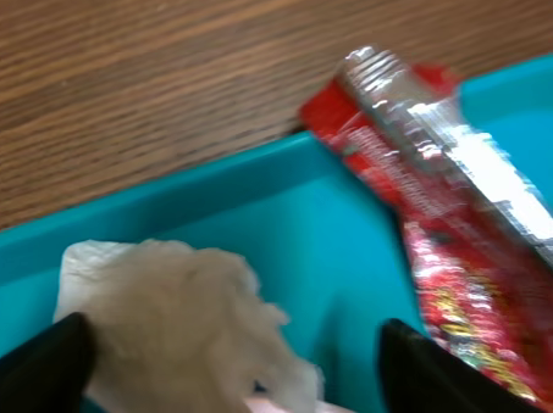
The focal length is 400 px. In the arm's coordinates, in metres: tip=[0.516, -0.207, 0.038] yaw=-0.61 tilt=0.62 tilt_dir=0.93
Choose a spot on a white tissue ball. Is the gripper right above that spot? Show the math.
White tissue ball: at (169, 322)
Spot straight below the gripper: (232, 335)
Offset right in the image ≈ -0.015 m
Offset up in the image ≈ 0.004 m
Image right, in the arm's axes = (cos(yaw), sin(yaw)) = (cos(-0.61), sin(-0.61)) = (0.820, -0.573)
Image up, in the arm's axes = (-sin(yaw), cos(yaw)) = (0.573, 0.820)
Move = offset right * image right + offset up * image up = -0.015 * (0.820, -0.573) + 0.004 * (0.573, 0.820) = (-0.010, 0.012) m
Target = tip + move = (0.516, -0.207) + (-0.010, 0.012) = (0.506, -0.195) m
Length of the move = sqrt((-0.010)^2 + 0.012^2) = 0.016 m
Lined up (within 0.02 m)? 0.016 < 0.02, so yes
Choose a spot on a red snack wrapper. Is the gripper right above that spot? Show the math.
Red snack wrapper: at (468, 219)
Spot straight below the gripper: (232, 335)
Offset right in the image ≈ 0.063 m
Offset up in the image ≈ 0.029 m
Image right, in the arm's axes = (cos(yaw), sin(yaw)) = (cos(-0.61), sin(-0.61)) = (0.820, -0.573)
Image up, in the arm's axes = (-sin(yaw), cos(yaw)) = (0.573, 0.820)
Move = offset right * image right + offset up * image up = 0.063 * (0.820, -0.573) + 0.029 * (0.573, 0.820) = (0.068, -0.012) m
Target = tip + move = (0.516, -0.207) + (0.068, -0.012) = (0.584, -0.219) m
Length of the move = sqrt(0.068^2 + (-0.012)^2) = 0.069 m
Lined up (within 0.02 m)? 0.069 >= 0.02, so no
